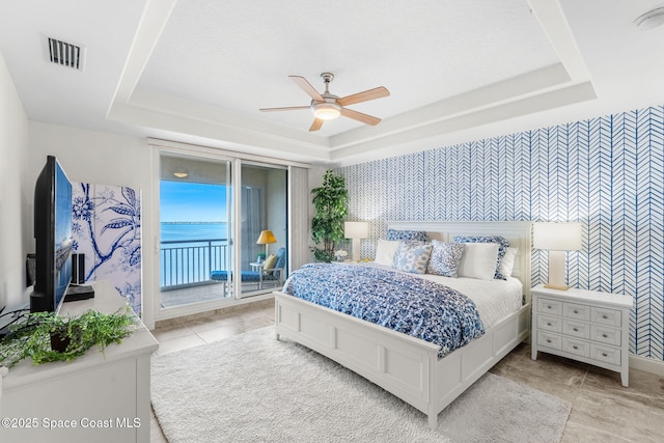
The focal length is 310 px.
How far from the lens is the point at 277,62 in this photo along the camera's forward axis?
8.90 ft

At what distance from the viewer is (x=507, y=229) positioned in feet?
12.1

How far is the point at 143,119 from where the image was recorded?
11.1 ft

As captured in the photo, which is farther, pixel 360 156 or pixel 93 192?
pixel 360 156

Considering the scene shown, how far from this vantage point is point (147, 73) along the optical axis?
2.91 metres

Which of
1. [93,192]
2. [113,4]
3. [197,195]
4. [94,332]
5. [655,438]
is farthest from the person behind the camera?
[197,195]

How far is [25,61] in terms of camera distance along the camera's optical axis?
1961mm

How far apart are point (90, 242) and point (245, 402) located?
248cm

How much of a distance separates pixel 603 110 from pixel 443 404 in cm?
301

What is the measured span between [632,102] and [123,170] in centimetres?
529

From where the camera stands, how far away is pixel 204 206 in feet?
15.8

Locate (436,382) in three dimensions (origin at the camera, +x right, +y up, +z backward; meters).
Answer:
(0.70, -1.08, -2.05)

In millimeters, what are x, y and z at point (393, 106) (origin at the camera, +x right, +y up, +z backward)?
(750, 1400, -3725)

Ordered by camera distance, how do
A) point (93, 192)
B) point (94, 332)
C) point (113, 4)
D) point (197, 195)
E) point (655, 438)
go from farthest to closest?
point (197, 195) > point (93, 192) > point (655, 438) > point (113, 4) > point (94, 332)

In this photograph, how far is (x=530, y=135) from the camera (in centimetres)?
356

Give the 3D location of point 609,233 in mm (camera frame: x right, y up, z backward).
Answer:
(2749, -123, -3035)

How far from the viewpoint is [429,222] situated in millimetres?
4461

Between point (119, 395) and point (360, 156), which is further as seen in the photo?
point (360, 156)

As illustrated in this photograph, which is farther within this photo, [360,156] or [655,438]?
[360,156]

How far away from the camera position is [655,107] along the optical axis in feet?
9.15

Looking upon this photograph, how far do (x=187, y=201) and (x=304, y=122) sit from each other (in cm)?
212

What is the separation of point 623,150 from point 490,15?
6.82ft

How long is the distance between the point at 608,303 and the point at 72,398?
12.1ft
